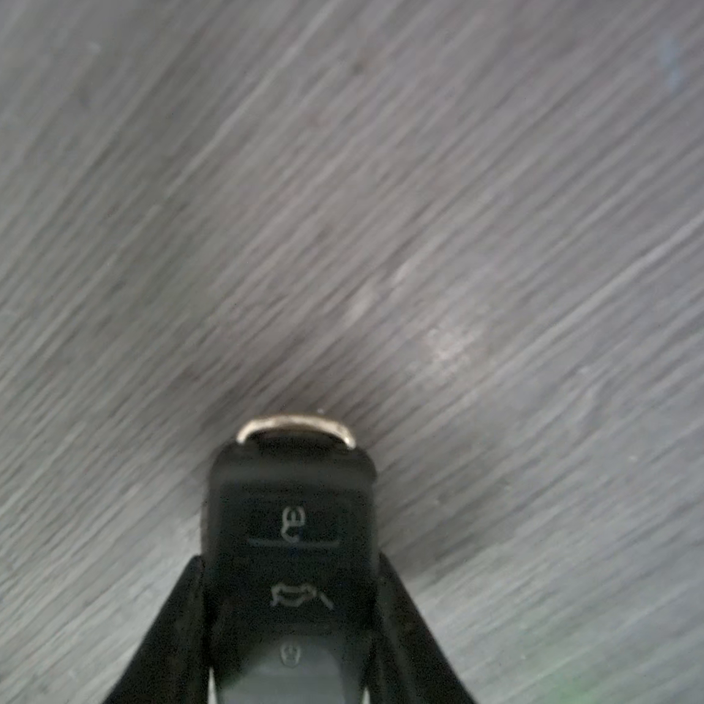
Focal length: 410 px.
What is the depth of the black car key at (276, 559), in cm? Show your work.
Physical size ≈ 3.3 cm
Edges: (203, 559), (378, 559)
Size in the image = 378 - 203 = 175 px
Depth = focal length * physical size / size in the image = 410 * 3.3 / 175 = 7.7 cm
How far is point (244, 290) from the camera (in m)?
0.081
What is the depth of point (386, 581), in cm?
8.1
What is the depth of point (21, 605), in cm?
10.7
